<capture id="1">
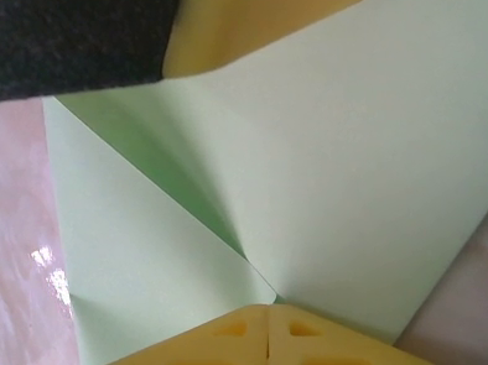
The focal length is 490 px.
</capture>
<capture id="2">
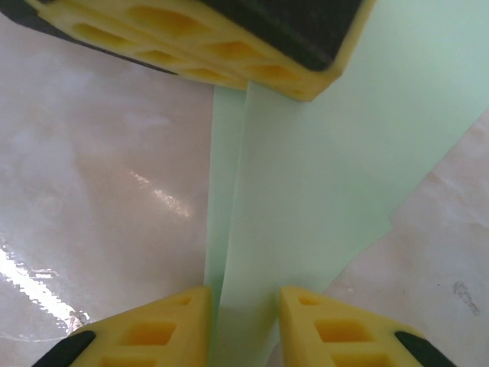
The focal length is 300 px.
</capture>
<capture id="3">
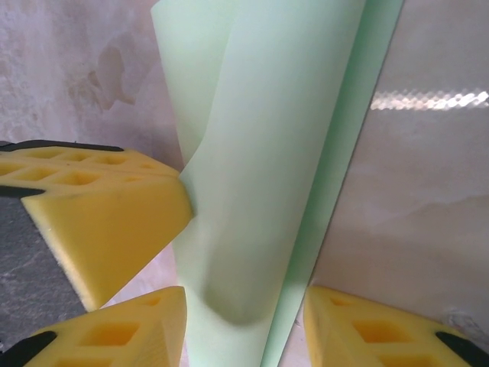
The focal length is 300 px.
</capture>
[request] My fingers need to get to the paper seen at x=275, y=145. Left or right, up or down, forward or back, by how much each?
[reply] 7mm right, then 49mm up, then 3mm forward.
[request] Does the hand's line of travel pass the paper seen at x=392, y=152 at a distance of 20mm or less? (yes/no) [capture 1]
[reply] No.
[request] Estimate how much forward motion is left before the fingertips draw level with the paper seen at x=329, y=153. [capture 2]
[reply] ~37mm.
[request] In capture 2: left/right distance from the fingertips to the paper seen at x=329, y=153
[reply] 31mm right.
